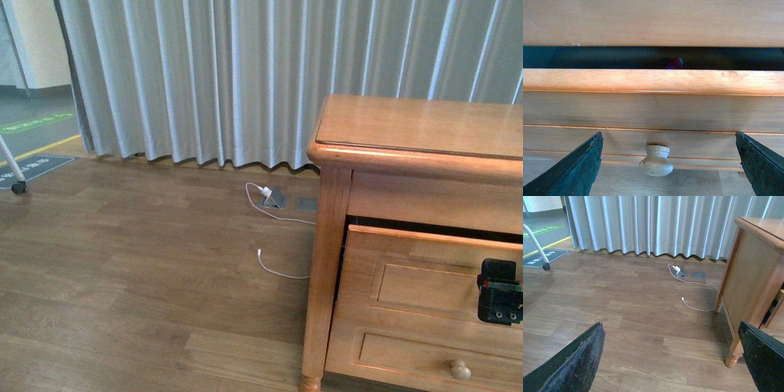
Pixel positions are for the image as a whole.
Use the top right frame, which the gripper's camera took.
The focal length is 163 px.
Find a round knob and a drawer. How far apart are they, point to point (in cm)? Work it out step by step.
Round knob: pixel (656, 161), depth ≈ 11.5 cm
Drawer: pixel (653, 81), depth ≈ 6.8 cm
Offset in the image plane ≈ 5.1 cm
Depth offset = 11.5 − 6.8 = 4.7 cm
Straight-line distance = √(offset in the image plane² + depth offset²) = √(5.1² + 4.7²) = 6.9 cm
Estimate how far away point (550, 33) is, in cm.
7.2
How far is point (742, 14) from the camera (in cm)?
5.9
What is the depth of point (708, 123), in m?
0.088
